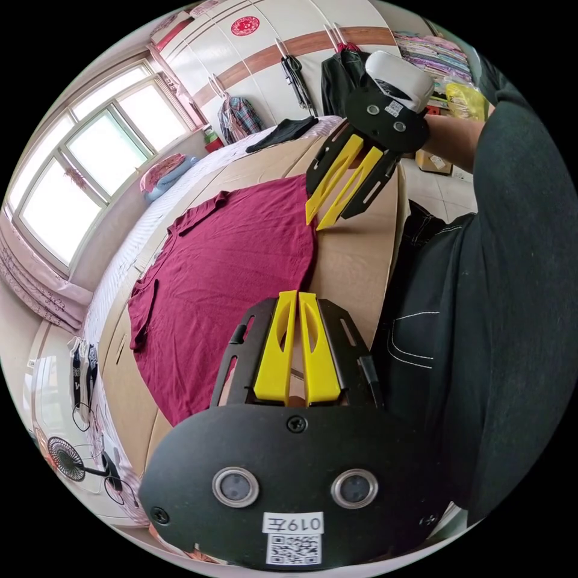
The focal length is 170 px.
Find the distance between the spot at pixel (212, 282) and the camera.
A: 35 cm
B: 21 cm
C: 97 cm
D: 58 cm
A
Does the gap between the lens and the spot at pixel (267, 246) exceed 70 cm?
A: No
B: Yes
A
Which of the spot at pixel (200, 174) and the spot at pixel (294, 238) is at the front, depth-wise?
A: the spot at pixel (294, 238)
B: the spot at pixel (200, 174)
A
